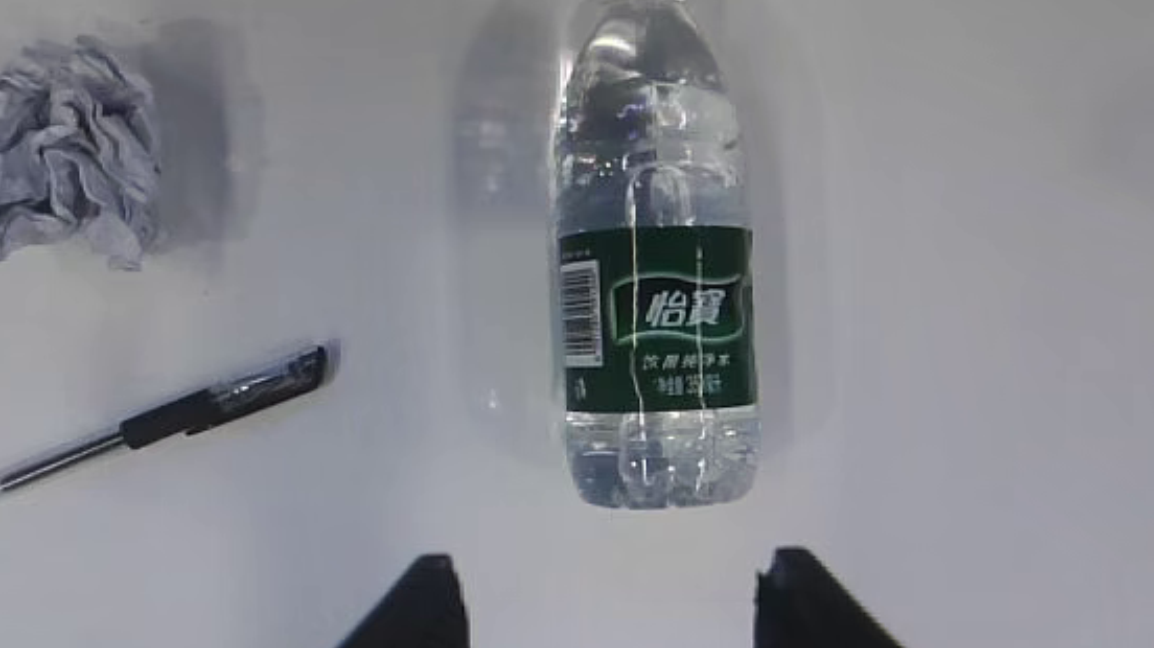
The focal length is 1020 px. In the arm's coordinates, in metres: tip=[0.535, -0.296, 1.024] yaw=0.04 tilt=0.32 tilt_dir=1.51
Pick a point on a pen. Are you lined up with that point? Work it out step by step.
Pen: at (233, 400)
Where the gripper would land: (575, 381)
Error right in the picture: about -0.112 m
Error up in the picture: about -0.011 m
Picture right, in the arm's axes = (cos(yaw), sin(yaw)) = (cos(0.04), sin(0.04)) = (0.999, 0.040)
Picture up, in the arm's axes = (-sin(yaw), cos(yaw)) = (-0.040, 0.999)
Move = error right * picture right + error up * picture up = -0.112 * (0.999, 0.040) + (-0.011) * (-0.040, 0.999) = (-0.111, -0.015) m
New position = tip + move = (0.535, -0.296) + (-0.111, -0.015) = (0.424, -0.311) m
Distance to move = sqrt((-0.111)^2 + (-0.015)^2) = 0.112 m
Lined up (within 0.02 m)? 0.112 >= 0.02, so no
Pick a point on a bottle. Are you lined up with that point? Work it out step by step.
Bottle: at (647, 153)
Where the gripper would land: (575, 381)
Error right in the picture: about 0.022 m
Error up in the picture: about 0.066 m
Picture right, in the arm's axes = (cos(yaw), sin(yaw)) = (cos(0.04), sin(0.04)) = (0.999, 0.040)
Picture up, in the arm's axes = (-sin(yaw), cos(yaw)) = (-0.040, 0.999)
Move = error right * picture right + error up * picture up = 0.022 * (0.999, 0.040) + 0.066 * (-0.040, 0.999) = (0.019, 0.067) m
New position = tip + move = (0.535, -0.296) + (0.019, 0.067) = (0.554, -0.229) m
Distance to move = sqrt(0.019^2 + 0.067^2) = 0.070 m
Lined up (within 0.02 m)? 0.070 >= 0.02, so no
